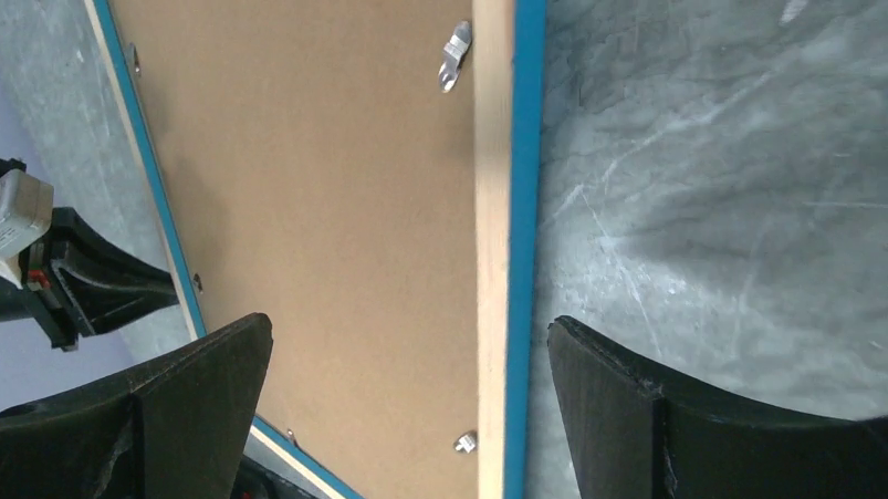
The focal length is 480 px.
(1) In the photo, does the brown backing board at [313, 137] appear to the left of the hand? Write 1 for yes and 0 for no.
Solution: 1
(2) Which way is the small metal clip at [459, 43], left or right of the gripper jaws?
Solution: right
(3) what is distance of the brown backing board at [313, 137] to the camera
[mm]
Solution: 243
(4) How far forward must the end effector still travel before its fingertips come level with the small metal clip at [459, 43] (mm)?
Solution: 87
